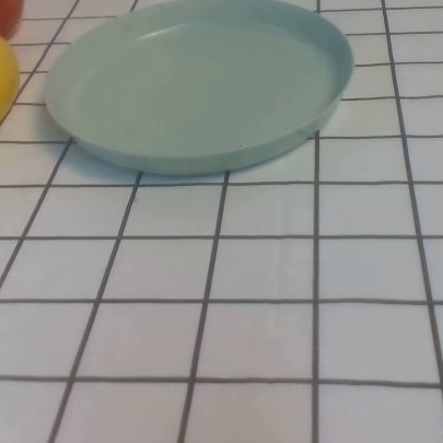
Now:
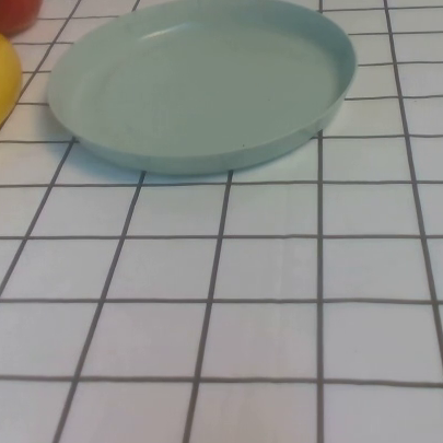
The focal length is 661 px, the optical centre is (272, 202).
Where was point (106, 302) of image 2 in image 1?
[102, 302]
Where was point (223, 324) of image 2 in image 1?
[219, 324]
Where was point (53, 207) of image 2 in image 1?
[49, 207]
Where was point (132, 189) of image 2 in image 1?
[129, 190]
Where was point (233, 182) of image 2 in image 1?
[230, 182]
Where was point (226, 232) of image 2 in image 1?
[223, 232]
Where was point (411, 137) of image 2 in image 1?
[408, 137]
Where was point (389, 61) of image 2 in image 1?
[387, 62]
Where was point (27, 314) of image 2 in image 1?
[23, 314]
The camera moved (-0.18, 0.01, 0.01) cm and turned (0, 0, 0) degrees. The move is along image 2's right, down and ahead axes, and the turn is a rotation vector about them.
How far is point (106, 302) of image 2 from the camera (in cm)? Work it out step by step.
Match in image 1: (102, 302)
Lens distortion: small
Corrected for the turn = (102, 302) rotated by (0, 0, 0) degrees = (102, 302)
Parallax in x = 102 - 106 = -4 px, too small to triangulate
Depth: about 29.1 cm
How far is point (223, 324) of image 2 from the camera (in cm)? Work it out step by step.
Match in image 1: (219, 324)
Lens distortion: small
Corrected for the turn = (219, 324) rotated by (0, 0, 0) degrees = (219, 324)
Parallax in x = 219 - 223 = -4 px, too small to triangulate
Depth: about 27.8 cm
